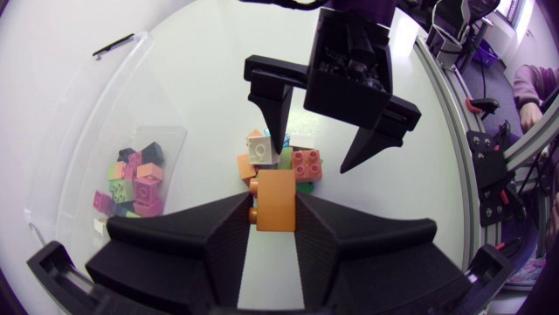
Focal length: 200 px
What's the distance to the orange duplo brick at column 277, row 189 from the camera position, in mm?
About 100 mm.
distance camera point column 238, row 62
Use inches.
About 15.1 in.
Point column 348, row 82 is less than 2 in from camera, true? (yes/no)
No.
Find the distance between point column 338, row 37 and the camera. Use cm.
About 11.0 cm.
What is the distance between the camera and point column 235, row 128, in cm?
About 30.6 cm.
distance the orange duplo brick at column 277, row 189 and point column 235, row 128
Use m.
About 0.219 m.
